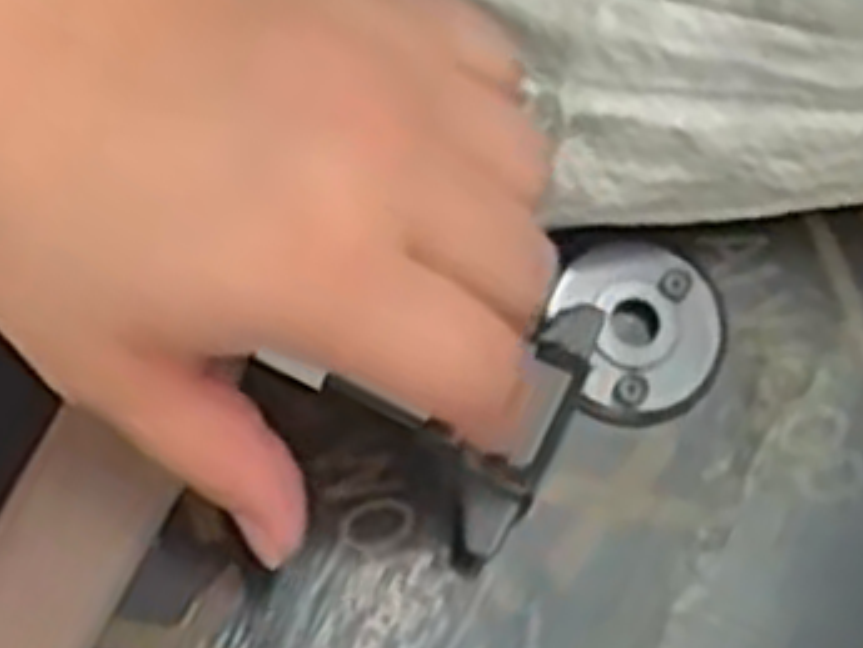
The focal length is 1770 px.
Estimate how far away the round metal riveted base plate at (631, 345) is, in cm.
39.0
